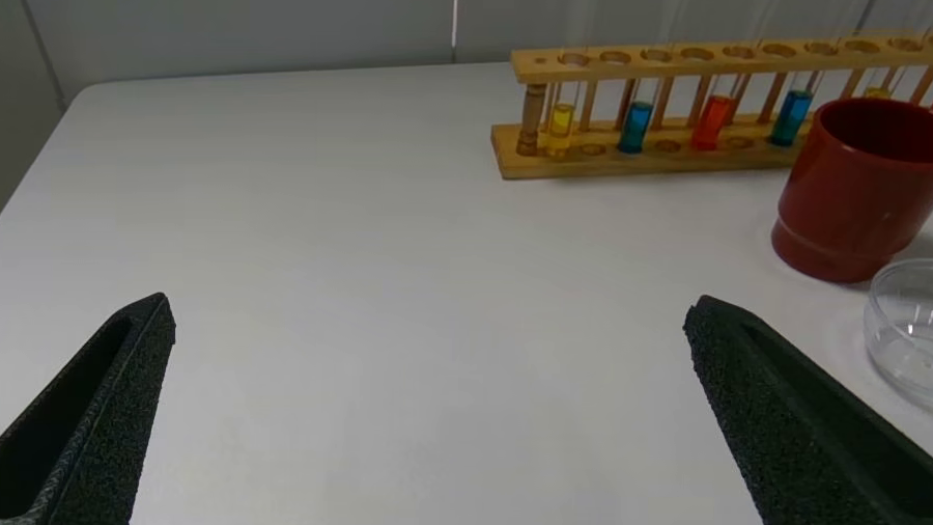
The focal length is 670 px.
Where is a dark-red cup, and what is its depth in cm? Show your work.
Position in the image: (841, 180)
Opposite edges: (832, 280), (908, 104)
Apparent size = sqrt((908 - 832)^2 + (280 - 104)^2) = 192 px
Actual size: about 11.5 cm
Distance from the camera = focal length * actual size / apparent size = 670 * 11.5 / 192 = 40.1 cm
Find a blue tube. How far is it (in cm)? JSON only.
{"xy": [794, 107], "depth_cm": 51.1}
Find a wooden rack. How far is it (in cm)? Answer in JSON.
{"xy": [545, 67], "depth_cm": 45.6}
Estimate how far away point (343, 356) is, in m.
0.39
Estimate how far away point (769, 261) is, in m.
0.44
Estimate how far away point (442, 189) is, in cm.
50.8
